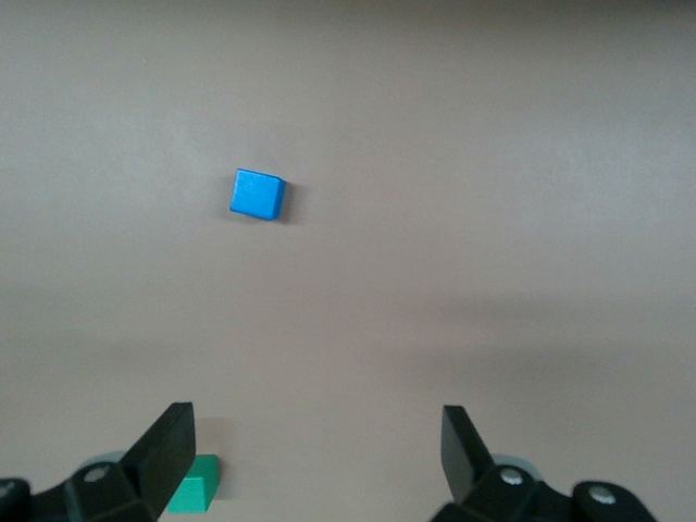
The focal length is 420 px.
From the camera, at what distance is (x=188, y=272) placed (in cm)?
53.1

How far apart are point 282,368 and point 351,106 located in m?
0.341

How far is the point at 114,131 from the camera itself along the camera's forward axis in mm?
509

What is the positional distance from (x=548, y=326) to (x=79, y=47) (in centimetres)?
67.3

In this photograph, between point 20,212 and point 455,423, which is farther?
point 20,212

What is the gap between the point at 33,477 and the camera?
1.849ft

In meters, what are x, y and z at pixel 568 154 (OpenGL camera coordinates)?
(0.268, 0.133, -0.516)

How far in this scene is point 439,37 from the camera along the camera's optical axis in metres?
0.498

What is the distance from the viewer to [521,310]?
1.770 ft

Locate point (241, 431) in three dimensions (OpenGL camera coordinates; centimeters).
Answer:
(-14.5, -22.5, -55.8)

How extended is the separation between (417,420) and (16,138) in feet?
2.017

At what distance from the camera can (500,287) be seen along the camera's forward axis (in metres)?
0.536

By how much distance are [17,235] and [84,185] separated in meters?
0.108

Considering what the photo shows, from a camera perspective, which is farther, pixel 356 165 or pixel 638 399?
pixel 638 399

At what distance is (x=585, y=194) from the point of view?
522 mm

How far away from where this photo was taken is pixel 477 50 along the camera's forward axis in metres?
0.500

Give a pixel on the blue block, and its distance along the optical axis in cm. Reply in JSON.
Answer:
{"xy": [258, 195], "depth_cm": 47.4}
